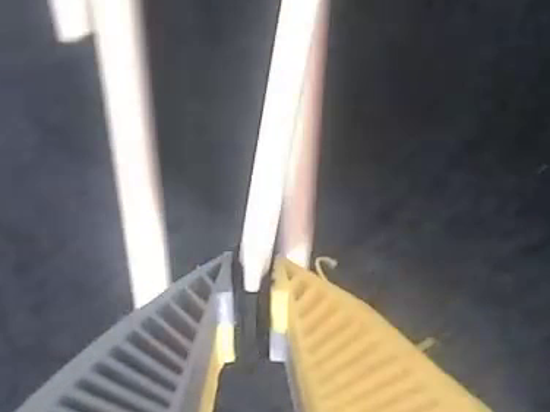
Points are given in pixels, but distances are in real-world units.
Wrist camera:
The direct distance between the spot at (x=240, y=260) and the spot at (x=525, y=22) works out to 70mm.
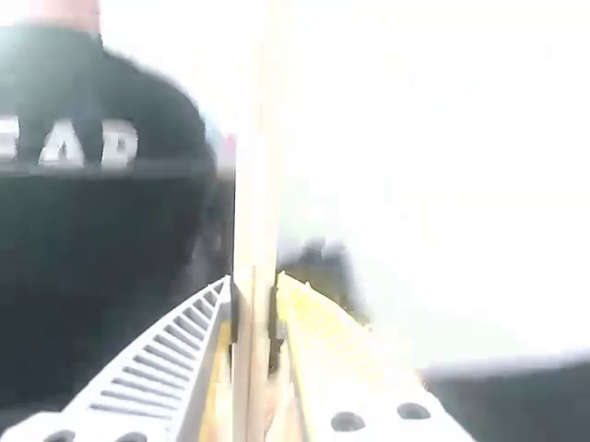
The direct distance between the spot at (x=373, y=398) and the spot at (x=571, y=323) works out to 719mm.
